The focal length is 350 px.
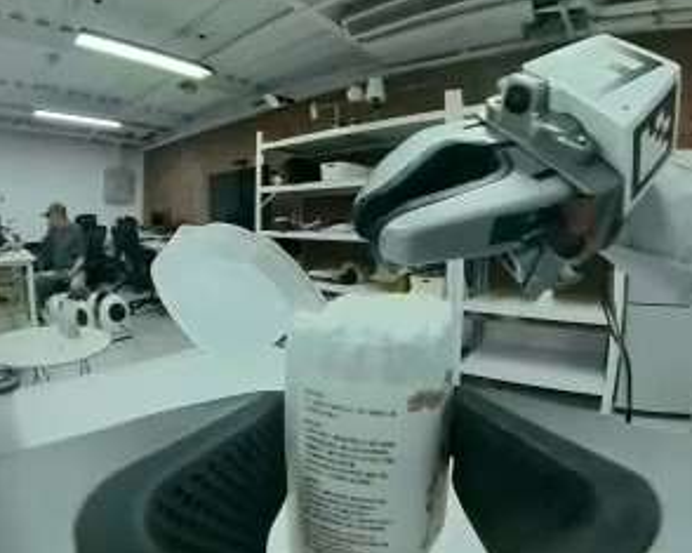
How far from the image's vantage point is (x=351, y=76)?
3479 mm

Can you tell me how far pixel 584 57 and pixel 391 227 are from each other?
0.572ft

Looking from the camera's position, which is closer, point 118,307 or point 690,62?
point 690,62

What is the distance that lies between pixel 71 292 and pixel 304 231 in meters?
2.448

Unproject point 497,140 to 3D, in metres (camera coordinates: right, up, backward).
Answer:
(0.095, 0.084, -0.201)

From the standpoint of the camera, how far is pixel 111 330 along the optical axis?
10.428 ft

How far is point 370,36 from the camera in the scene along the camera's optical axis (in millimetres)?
2557

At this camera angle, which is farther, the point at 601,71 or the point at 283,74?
the point at 283,74

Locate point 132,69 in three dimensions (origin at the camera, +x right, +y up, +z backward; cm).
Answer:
(-270.5, 246.7, -364.4)

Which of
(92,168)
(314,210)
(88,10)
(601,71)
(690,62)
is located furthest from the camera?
(92,168)

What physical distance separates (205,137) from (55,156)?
2.717 m

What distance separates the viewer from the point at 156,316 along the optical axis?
13.722ft

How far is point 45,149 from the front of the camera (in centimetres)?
479.0

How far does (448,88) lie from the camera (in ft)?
9.547

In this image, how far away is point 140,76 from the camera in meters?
3.892

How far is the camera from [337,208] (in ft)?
12.257

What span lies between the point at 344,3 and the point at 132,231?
12.494 feet
